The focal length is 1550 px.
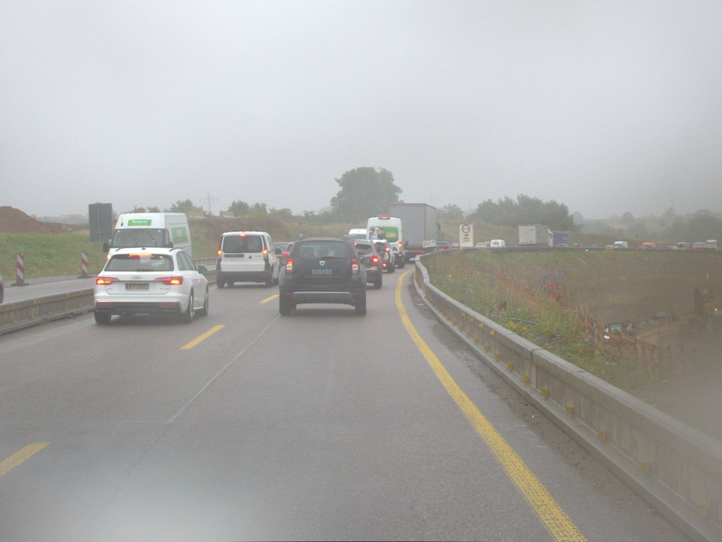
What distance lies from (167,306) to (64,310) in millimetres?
3247

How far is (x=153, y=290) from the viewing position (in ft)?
90.2

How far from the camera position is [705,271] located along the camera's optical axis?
24.6ft

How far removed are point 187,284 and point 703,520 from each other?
2062cm

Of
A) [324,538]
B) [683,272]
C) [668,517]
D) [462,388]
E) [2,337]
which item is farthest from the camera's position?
[2,337]

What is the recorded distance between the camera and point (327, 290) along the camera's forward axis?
1216 inches

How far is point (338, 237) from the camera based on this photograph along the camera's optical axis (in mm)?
30993

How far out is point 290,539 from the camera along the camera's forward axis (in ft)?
26.2

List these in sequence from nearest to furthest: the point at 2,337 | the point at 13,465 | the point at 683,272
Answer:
the point at 683,272 < the point at 13,465 < the point at 2,337

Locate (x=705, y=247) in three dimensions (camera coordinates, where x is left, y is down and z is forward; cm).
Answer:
(-168, -11, 752)

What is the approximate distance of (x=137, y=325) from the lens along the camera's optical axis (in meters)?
27.6

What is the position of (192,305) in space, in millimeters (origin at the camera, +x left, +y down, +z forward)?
(3018, 616, 27710)

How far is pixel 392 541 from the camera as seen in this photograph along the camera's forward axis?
7.90 metres

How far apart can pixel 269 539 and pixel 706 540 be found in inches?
86.7

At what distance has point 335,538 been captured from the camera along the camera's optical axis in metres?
8.03

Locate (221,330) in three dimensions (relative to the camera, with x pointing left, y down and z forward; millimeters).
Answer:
(2368, 1001, 26311)

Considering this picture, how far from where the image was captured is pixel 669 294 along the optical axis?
24.8 ft

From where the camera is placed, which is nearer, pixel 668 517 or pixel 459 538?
pixel 459 538

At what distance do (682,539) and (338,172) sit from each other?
23.7 m

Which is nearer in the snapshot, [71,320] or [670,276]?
[670,276]

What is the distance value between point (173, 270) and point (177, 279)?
185mm

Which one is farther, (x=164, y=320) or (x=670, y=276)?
(x=164, y=320)

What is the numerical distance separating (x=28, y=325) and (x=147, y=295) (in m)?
2.14
